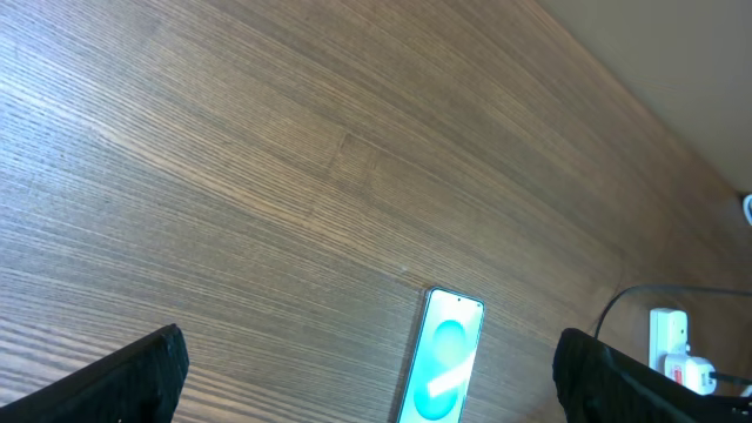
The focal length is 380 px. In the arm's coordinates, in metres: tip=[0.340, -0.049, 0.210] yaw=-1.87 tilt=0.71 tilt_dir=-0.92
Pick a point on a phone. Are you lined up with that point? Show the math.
Phone: at (435, 397)
Spot straight below the gripper: (245, 280)
Error right in the image: about 0.175 m
Error up in the image: about -0.115 m
Image right, in the arm's axes = (cos(yaw), sin(yaw)) = (cos(-1.87), sin(-1.87)) = (-0.295, -0.956)
Image up, in the arm's axes = (-sin(yaw), cos(yaw)) = (0.956, -0.295)
Move = error right * image right + error up * image up = 0.175 * (-0.295, -0.956) + (-0.115) * (0.956, -0.295) = (-0.162, -0.133) m
New position = tip + move = (0.340, -0.049) + (-0.162, -0.133) = (0.178, -0.182) m
Distance to move = sqrt((-0.162)^2 + (-0.133)^2) = 0.210 m
Lined up (within 0.02 m)? 0.210 >= 0.02, so no
